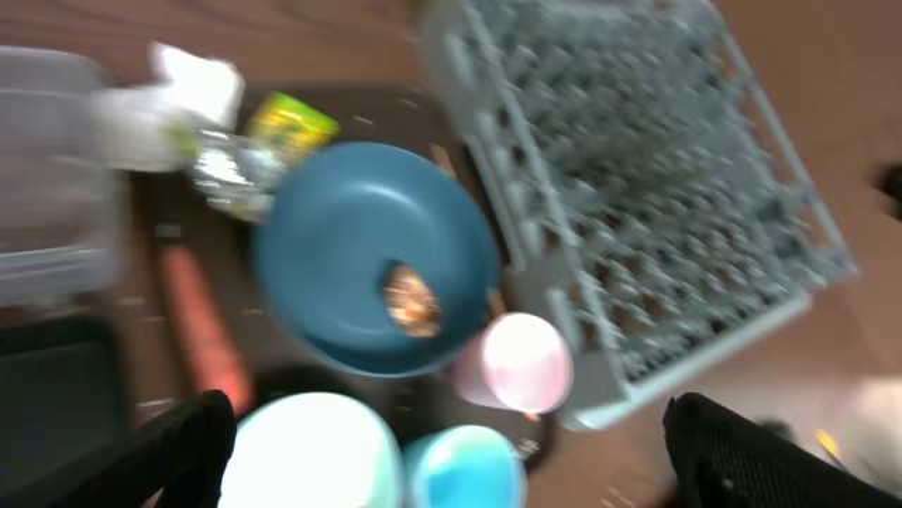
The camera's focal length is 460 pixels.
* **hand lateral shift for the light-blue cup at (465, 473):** 0.9 cm right
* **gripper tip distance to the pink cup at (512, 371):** 26.6 cm
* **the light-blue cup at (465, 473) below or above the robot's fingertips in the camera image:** below
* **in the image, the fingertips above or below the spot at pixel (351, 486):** above
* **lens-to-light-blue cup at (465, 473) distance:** 33.7 cm
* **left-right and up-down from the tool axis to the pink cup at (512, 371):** 4.5 cm right, 16.3 cm down
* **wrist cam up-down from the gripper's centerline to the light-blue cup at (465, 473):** 22.1 cm down
